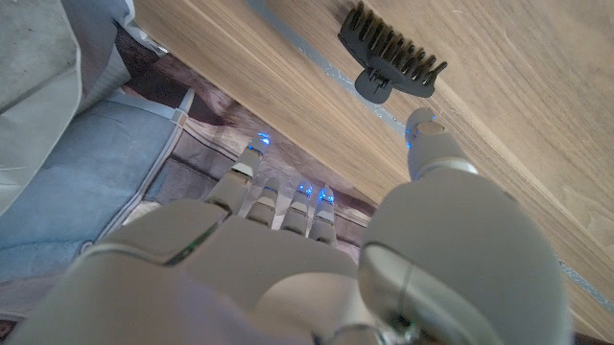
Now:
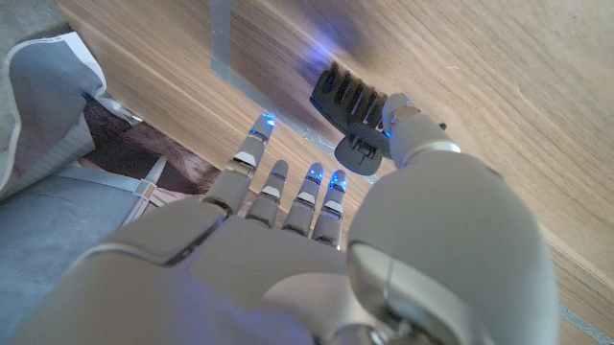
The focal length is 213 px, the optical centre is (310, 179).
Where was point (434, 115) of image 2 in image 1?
[438, 55]
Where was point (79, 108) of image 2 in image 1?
[112, 37]
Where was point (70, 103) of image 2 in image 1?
[106, 30]
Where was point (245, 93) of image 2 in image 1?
[275, 27]
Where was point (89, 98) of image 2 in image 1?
[118, 26]
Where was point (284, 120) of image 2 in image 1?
[309, 55]
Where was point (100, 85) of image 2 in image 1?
[127, 13]
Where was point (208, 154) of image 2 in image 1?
[232, 89]
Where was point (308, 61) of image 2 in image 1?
[338, 0]
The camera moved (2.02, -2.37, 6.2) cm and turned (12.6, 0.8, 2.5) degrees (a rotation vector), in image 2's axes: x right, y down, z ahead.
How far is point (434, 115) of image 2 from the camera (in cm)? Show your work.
In image 1: (438, 55)
Lens distortion: small, but non-square pixels can throw off triangulation
Depth ≈ 17.4 cm
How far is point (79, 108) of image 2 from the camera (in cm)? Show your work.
In image 1: (112, 37)
Lens distortion: small, but non-square pixels can throw off triangulation
Depth ≈ 36.9 cm
